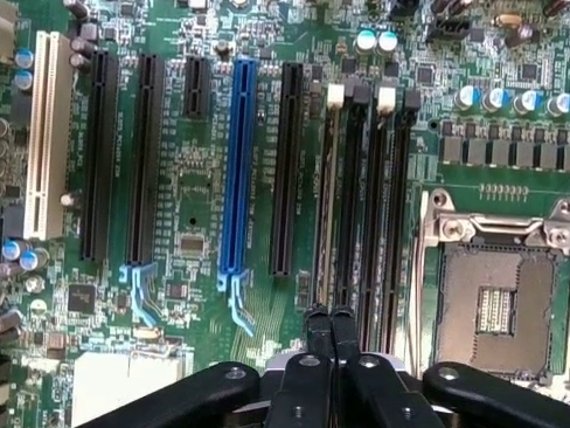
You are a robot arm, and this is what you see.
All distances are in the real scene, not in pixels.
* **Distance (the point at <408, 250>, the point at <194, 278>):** 3.7 in
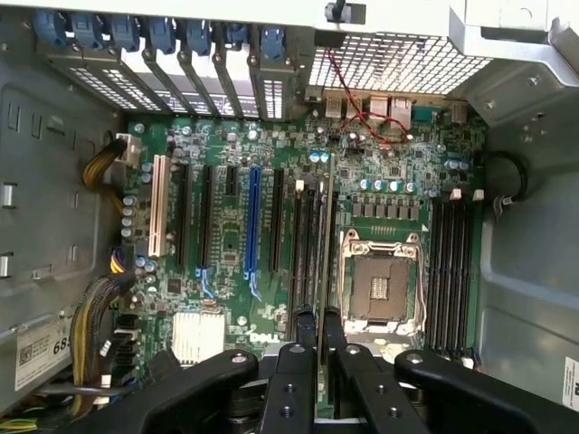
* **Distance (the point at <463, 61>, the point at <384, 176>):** 4.6 in
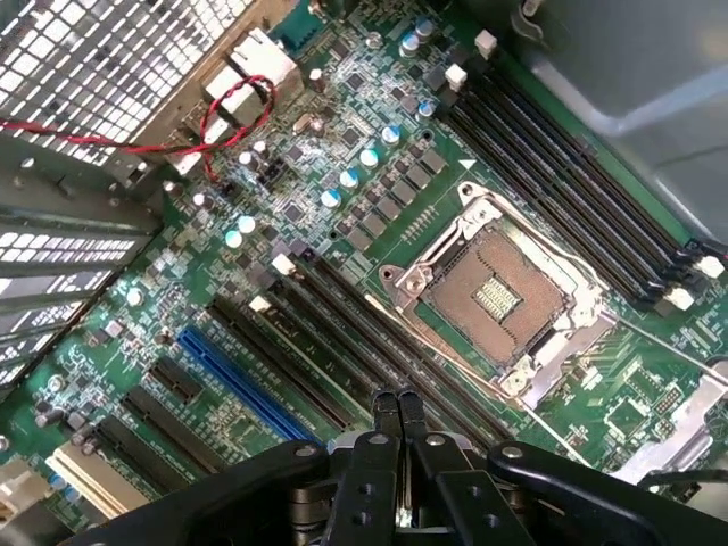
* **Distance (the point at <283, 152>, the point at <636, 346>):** 7.9 in
